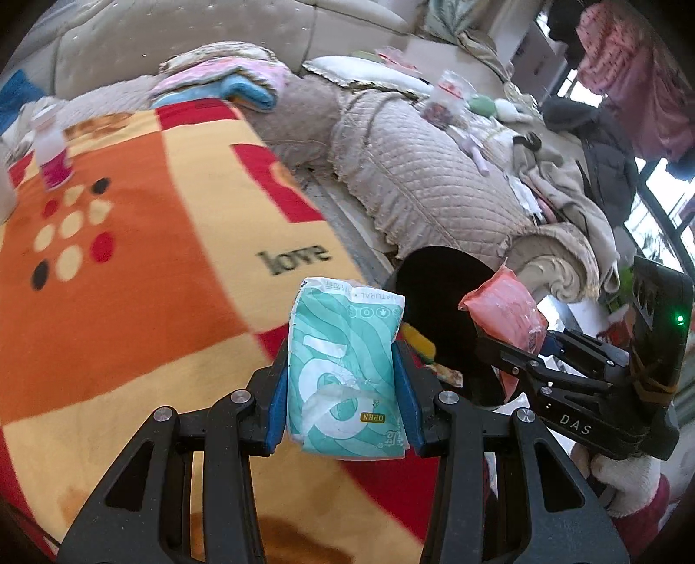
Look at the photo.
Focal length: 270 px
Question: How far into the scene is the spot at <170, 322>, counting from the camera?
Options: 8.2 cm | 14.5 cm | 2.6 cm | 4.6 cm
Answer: 14.5 cm

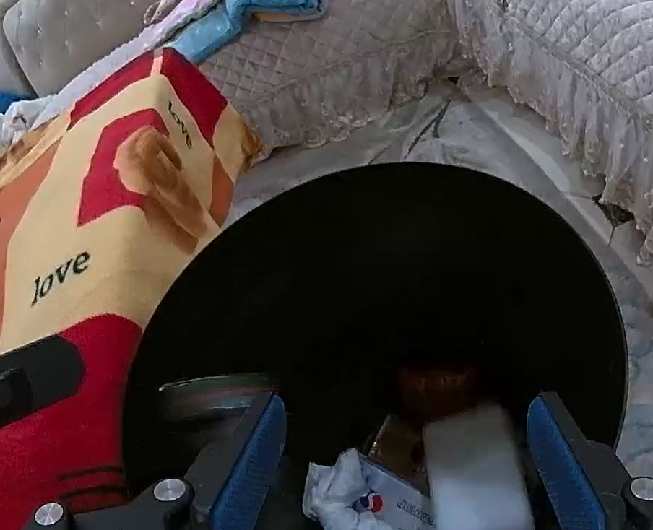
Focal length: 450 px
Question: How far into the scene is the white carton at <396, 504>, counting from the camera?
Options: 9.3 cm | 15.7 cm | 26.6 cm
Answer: 26.6 cm

